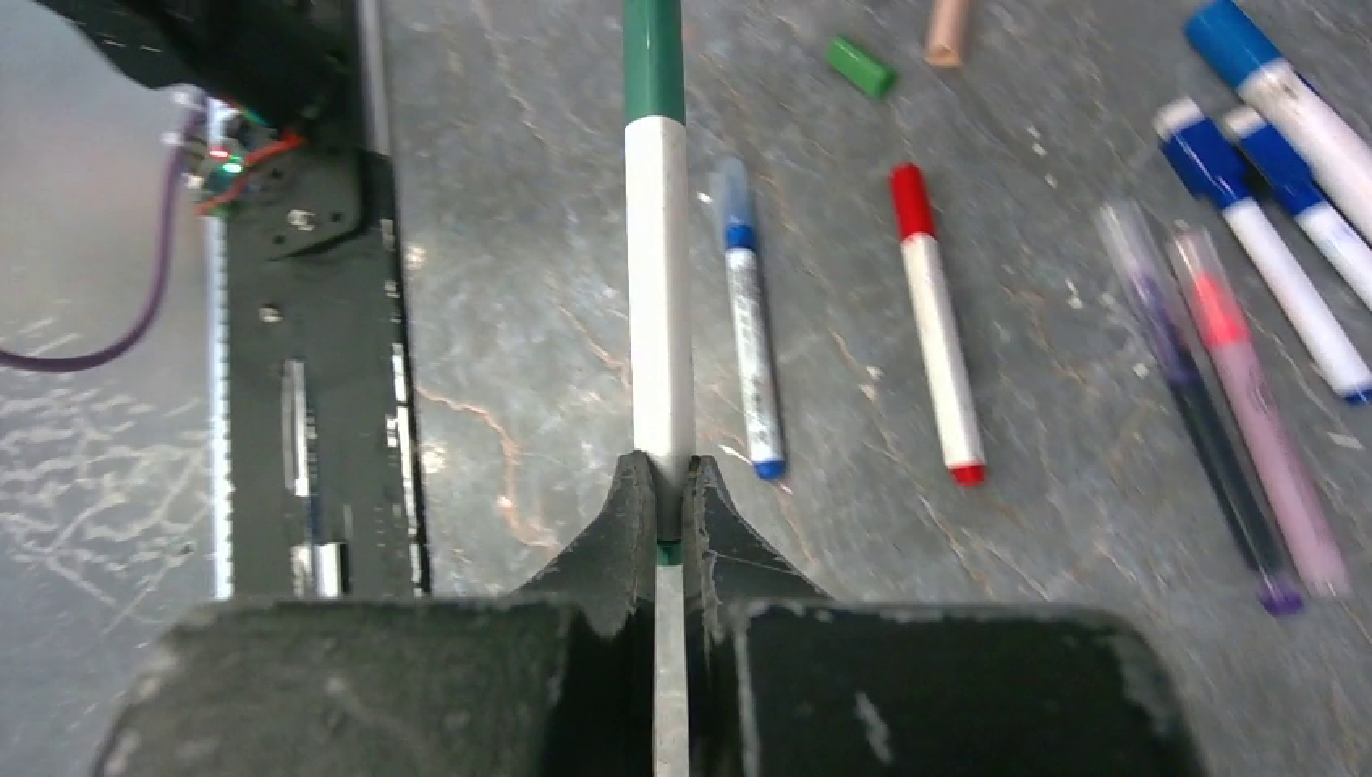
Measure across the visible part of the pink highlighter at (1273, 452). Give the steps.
Physical size ≈ 12.2 cm
Edge pixels: (1183, 230), (1332, 595)
Apparent size = √((1332 − 1183)² + (595 − 230)²) = 394 px
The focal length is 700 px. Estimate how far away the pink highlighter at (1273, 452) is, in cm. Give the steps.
Depth = focal length × physical size / apparent size = 700 × 12.2 / 394 = 21.7 cm
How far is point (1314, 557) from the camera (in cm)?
21.0
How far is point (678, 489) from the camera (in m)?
0.120
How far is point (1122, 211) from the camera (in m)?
0.244
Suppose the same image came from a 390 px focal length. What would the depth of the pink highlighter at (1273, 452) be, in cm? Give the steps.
Depth = focal length × physical size / apparent size = 390 × 12.2 / 394 = 12.1 cm
